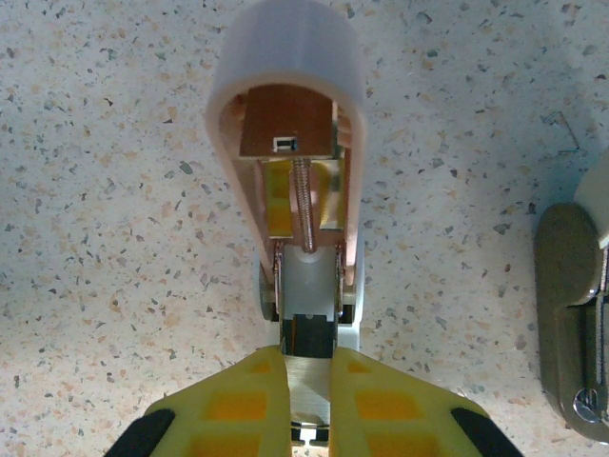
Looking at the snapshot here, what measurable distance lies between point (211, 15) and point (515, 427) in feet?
0.51

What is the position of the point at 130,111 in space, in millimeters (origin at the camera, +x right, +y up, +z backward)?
(-57, 39, -120)

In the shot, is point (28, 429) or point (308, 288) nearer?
point (308, 288)

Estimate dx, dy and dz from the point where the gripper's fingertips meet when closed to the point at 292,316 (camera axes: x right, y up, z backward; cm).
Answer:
(-0.5, 1.3, -0.3)

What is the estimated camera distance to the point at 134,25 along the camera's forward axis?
0.12 m

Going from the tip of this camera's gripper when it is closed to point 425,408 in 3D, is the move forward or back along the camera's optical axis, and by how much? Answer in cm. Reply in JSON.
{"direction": "back", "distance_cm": 2.8}

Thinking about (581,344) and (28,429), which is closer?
(581,344)

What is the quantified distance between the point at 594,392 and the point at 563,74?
0.282ft

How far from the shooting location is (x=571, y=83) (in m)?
0.10

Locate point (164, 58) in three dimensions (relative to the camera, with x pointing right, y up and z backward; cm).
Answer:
(-4.5, 5.5, -11.8)

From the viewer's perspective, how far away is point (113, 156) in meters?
0.12

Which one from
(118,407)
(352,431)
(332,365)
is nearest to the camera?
(352,431)

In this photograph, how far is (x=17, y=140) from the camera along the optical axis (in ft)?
0.41

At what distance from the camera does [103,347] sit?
4.91 inches

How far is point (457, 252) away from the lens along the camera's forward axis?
110mm

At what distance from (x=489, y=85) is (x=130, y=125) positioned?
111 millimetres

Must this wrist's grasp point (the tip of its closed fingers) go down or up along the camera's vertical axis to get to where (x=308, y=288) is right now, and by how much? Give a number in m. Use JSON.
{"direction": "up", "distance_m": 0.020}

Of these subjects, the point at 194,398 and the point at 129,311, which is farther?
the point at 129,311

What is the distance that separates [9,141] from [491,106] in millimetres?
156

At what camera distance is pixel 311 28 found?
0.142 feet

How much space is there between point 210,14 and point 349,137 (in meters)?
0.09

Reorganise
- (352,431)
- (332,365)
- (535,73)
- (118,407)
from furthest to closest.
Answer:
(118,407) → (535,73) → (332,365) → (352,431)

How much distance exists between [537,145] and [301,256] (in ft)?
0.25

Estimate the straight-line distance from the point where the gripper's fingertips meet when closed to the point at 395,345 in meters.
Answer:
0.03

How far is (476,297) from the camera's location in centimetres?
11.0

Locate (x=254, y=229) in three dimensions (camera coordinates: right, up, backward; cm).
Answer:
(-1.0, 0.0, -7.2)

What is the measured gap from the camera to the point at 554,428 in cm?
10.9
